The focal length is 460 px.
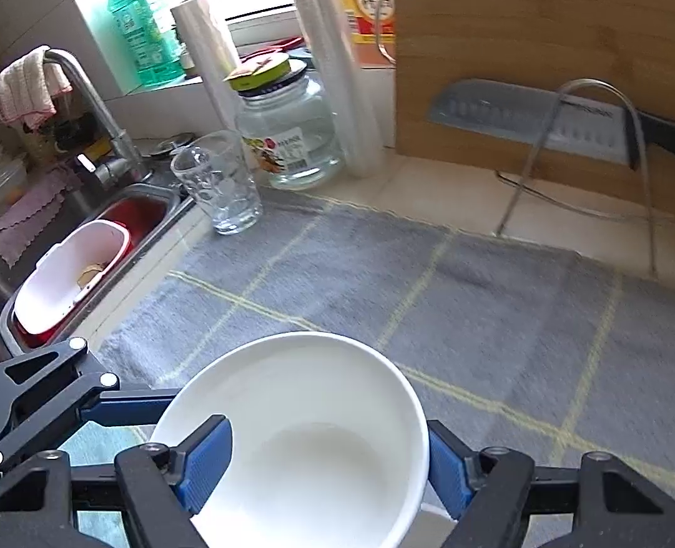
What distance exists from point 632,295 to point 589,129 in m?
0.133

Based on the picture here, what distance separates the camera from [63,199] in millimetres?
962

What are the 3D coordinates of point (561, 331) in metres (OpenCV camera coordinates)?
(0.165, 0.040, 0.309)

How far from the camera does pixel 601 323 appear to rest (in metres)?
0.303

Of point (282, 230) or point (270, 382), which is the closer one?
point (270, 382)

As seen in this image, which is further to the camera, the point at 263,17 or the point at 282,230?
the point at 263,17

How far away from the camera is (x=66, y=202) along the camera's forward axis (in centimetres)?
96.4

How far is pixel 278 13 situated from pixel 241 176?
0.338 metres

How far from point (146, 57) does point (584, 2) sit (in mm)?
733

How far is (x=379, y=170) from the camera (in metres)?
0.526

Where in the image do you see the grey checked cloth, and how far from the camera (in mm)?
(529, 329), 318 mm

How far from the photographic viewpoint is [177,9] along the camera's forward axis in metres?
0.459

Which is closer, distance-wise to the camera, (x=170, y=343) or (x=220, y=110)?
(x=170, y=343)

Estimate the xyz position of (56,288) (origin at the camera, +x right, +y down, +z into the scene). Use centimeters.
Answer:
(-44.6, 1.5, 63.7)

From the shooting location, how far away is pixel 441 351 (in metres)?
0.327

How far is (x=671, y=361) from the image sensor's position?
263mm

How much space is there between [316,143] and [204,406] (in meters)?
0.415

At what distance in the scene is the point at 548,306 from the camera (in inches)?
12.87
